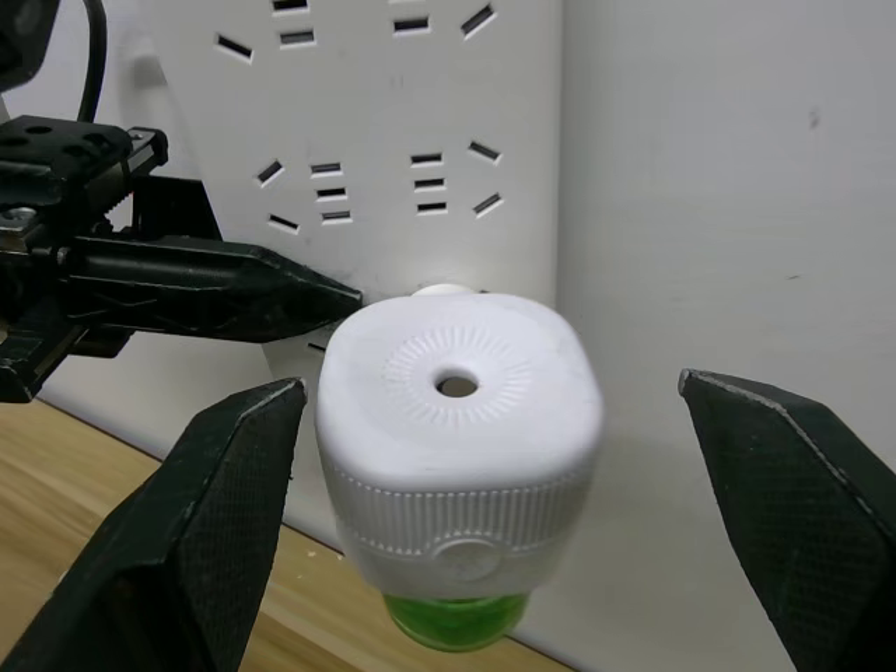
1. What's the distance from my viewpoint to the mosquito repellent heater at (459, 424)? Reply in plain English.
The distance from the camera to the mosquito repellent heater at (459, 424) is 0.094 m.
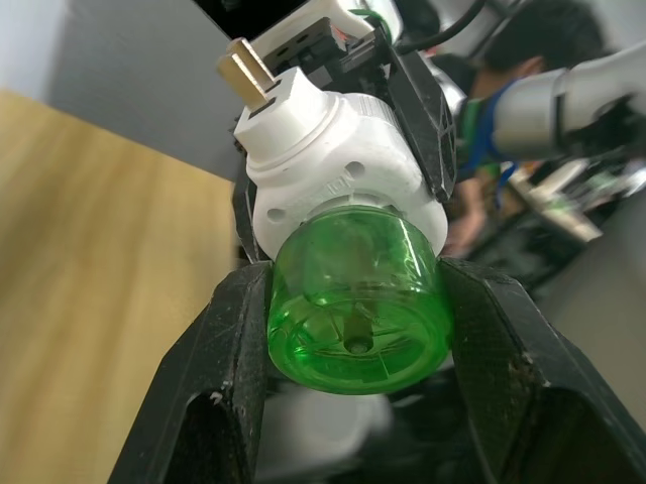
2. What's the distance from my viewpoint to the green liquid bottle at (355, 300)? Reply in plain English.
The distance from the camera to the green liquid bottle at (355, 300) is 0.084 m.
